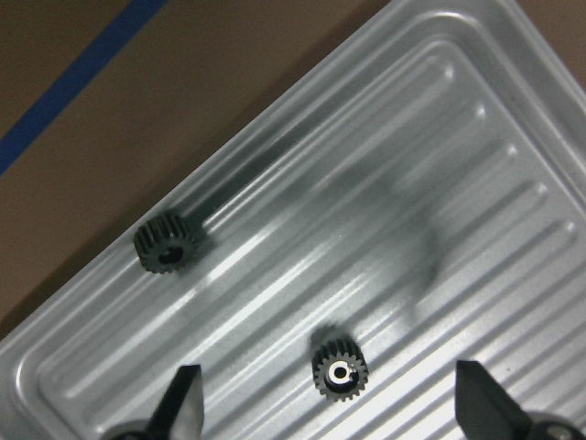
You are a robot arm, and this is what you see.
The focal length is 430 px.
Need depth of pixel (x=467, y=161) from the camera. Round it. approx. 16 cm
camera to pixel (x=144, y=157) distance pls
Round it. approx. 17 cm
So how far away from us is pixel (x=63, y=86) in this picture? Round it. approx. 17 cm
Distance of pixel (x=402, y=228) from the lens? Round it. approx. 17 cm
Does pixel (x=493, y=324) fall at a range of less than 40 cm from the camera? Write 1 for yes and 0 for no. 1
